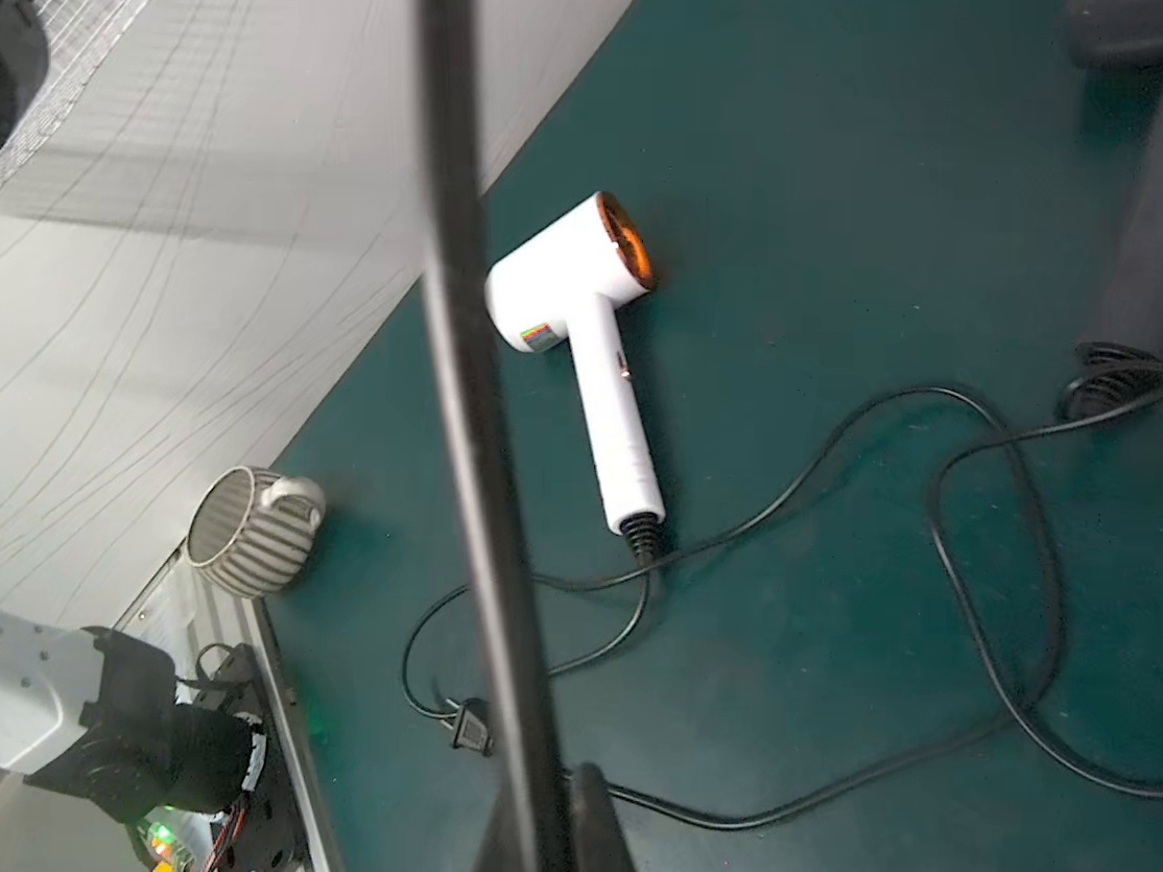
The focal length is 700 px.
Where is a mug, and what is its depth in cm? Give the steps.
Location: (258, 518)
Edge pixels: (198, 508), (308, 552)
Size in the image = √((308 − 198)² + (552 − 508)²) = 118 px
Real size ≈ 10.7 cm
Distance = focal length × real size ÷ size in the image = 700 × 10.7 ÷ 118 = 63.5 cm
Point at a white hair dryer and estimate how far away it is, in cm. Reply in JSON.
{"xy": [556, 287], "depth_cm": 50.7}
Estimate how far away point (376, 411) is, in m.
0.681
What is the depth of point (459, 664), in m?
0.474
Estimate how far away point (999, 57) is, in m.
0.453
